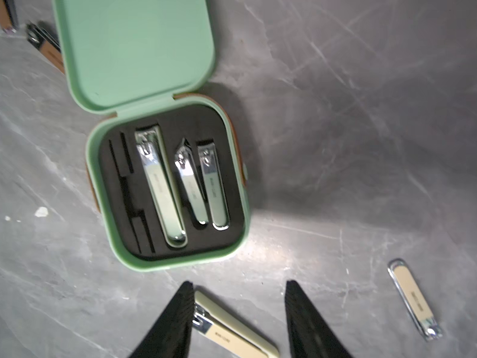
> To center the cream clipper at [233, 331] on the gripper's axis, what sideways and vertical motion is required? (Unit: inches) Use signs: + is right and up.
+0, -3
